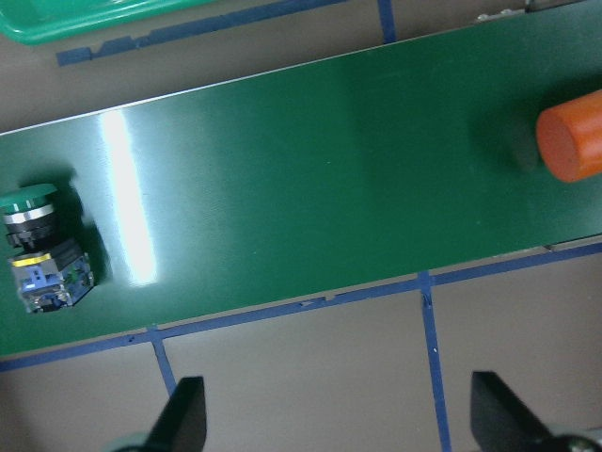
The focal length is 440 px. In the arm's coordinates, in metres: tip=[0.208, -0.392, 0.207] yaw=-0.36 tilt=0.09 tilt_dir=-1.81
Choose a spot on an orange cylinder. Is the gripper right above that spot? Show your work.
Orange cylinder: pixel (569, 127)
Where the gripper would land: (318, 268)
Error right in the picture ≈ 0.142 m
Error up in the picture ≈ 0.090 m
Picture right, in the arm's axes = (cos(yaw), sin(yaw)) = (cos(-0.36), sin(-0.36)) = (0.936, -0.352)
Picture up, in the arm's axes = (-sin(yaw), cos(yaw)) = (0.352, 0.936)
Move = error right × picture right + error up × picture up = 0.142 × (0.936, -0.352) + 0.090 × (0.352, 0.936) = (0.165, 0.034) m
Target = tip + move = (0.208, -0.392) + (0.165, 0.034) = (0.373, -0.358) m
Length of the move = √(0.165² + 0.034²) = 0.168 m
Lined up (within 0.02 m)? 0.168 ≥ 0.02, so no
